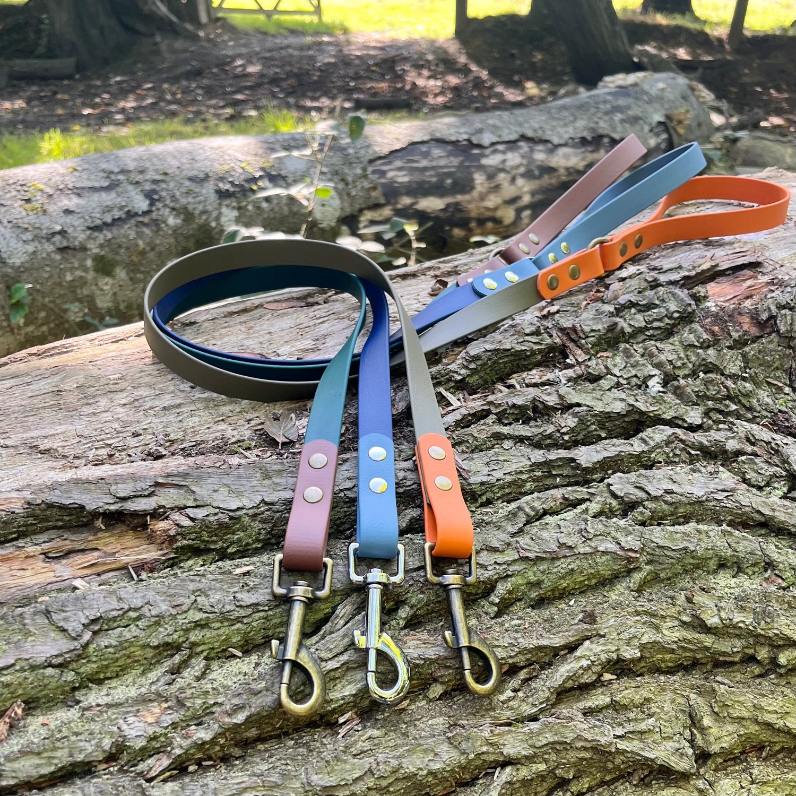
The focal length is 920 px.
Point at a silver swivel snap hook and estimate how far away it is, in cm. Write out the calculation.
Location: (375, 631)
Endpoints: (355, 542), (390, 703)
Size in pixels = sqrt((390 - 355)**2 + (703 - 542)**2) = 165 px
Real size ~ 6.9 cm
Distance from the camera = focal length * real size / size in pixels = 920 * 6.9 / 165 = 38.5 cm
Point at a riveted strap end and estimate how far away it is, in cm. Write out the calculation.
Location: (311, 508)
Endpoints: (300, 568), (322, 439)
Size in pixels = sqrt((322 - 300)**2 + (568 - 439)**2) = 131 px
Real size ~ 6.0 cm
Distance from the camera = focal length * real size / size in pixels = 920 * 6.0 / 131 = 42.1 cm
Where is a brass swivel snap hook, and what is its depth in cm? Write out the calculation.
Location: (296, 644)
Endpoints: (280, 553), (299, 717)
Size in pixels = sqrt((299 - 280)**2 + (717 - 553)**2) = 165 px
Real size ~ 6.9 cm
Distance from the camera = focal length * real size / size in pixels = 920 * 6.9 / 165 = 38.5 cm
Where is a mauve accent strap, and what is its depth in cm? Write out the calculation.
Location: (564, 208)
Endpoints: (459, 284), (641, 143)
Size in pixels = sqrt((641 - 459)**2 + (284 - 143)**2) = 230 px
Real size ~ 17.0 cm
Distance from the camera = focal length * real size / size in pixels = 920 * 17.0 / 230 = 68.0 cm
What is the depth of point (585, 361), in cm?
51.5
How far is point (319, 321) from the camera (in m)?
0.59
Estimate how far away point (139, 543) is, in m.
0.42
